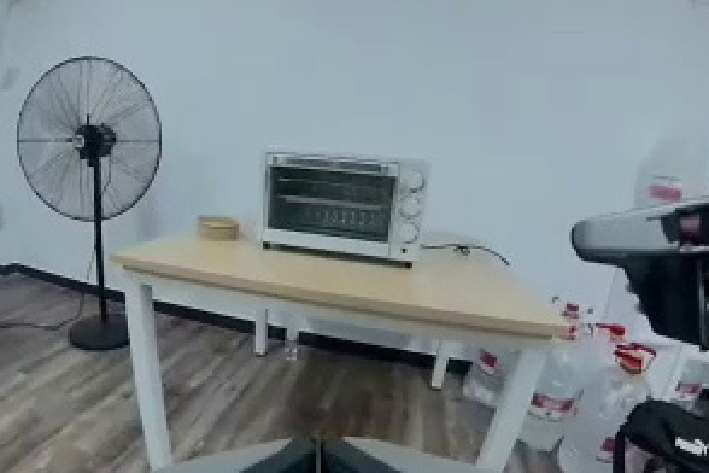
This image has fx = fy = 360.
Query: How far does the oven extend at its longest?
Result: Around 0.406 m
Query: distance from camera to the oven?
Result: Around 0.917 m
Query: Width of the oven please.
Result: Around 0.233 m
